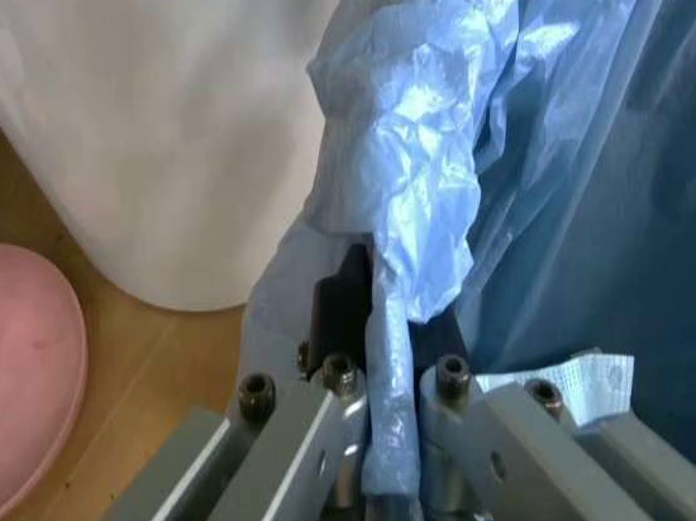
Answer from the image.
The scene depth at the pink dish at (0, 378) is 39 centimeters.
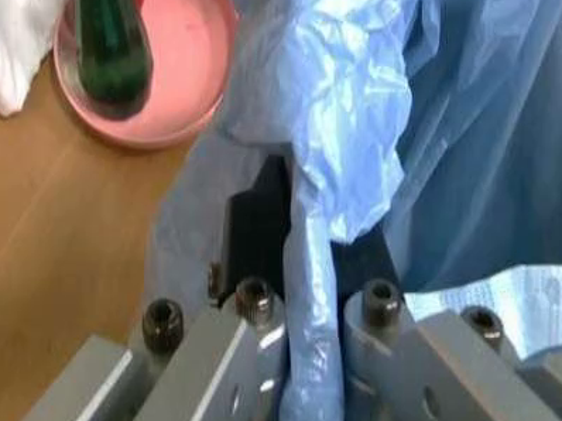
The scene depth at the pink dish at (164, 67) is 52 centimeters.
